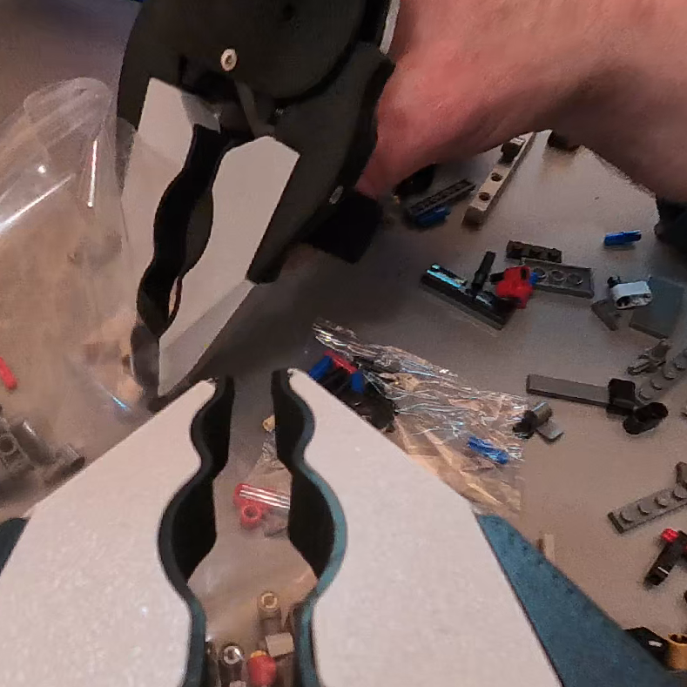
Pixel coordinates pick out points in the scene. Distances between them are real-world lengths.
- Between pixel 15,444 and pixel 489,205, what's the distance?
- 25.0 cm
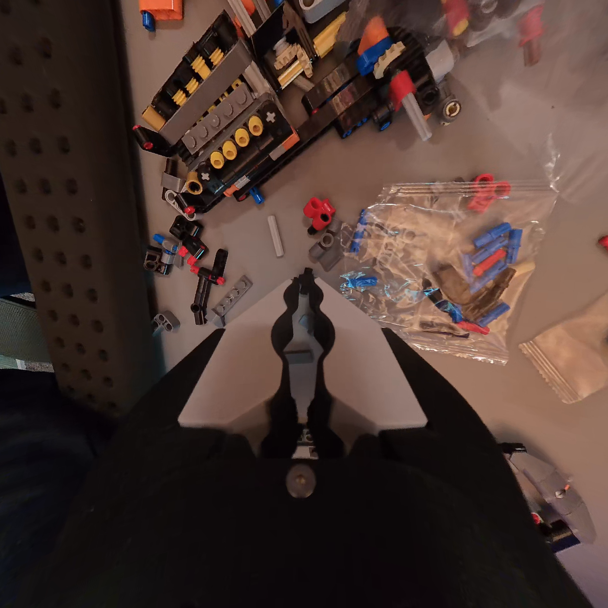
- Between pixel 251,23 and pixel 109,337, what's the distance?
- 19.0 cm
